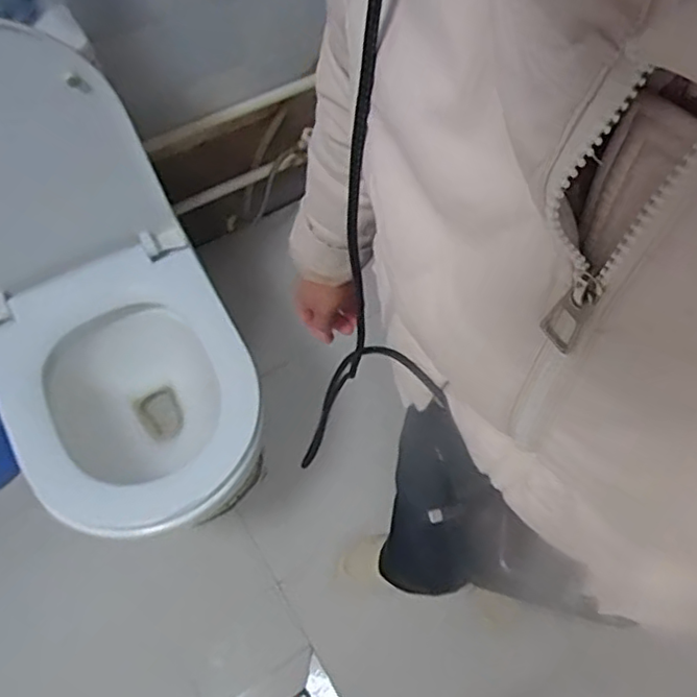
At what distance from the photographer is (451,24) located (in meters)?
0.208

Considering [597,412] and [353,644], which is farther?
[353,644]

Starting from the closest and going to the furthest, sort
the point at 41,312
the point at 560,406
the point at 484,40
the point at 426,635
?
the point at 484,40, the point at 560,406, the point at 41,312, the point at 426,635

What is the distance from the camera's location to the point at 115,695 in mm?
1588

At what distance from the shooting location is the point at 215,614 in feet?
5.658

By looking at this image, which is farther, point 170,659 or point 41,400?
point 170,659

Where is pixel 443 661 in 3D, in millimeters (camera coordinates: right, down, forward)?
(175, 543, 1152)

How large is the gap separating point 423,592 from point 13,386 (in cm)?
75.5

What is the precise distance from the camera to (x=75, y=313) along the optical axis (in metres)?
1.055

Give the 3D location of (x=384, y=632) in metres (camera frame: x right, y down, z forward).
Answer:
(0.073, 0.499, 1.176)

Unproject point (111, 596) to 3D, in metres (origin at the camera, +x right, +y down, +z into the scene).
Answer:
(-0.530, 0.565, 1.606)

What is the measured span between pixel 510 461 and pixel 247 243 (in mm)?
1257

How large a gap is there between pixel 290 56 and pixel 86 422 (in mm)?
841

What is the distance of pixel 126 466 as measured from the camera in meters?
1.202

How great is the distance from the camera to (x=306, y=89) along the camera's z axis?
1.416m

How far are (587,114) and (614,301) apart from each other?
57 mm

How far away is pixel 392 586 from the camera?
1206 millimetres

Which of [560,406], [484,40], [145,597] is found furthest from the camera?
[145,597]

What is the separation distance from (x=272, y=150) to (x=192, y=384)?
1.752 ft

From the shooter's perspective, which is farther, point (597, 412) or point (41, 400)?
point (41, 400)

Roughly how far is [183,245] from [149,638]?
1024 mm

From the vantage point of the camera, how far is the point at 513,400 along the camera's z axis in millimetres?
247

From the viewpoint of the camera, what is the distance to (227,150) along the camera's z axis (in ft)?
4.740
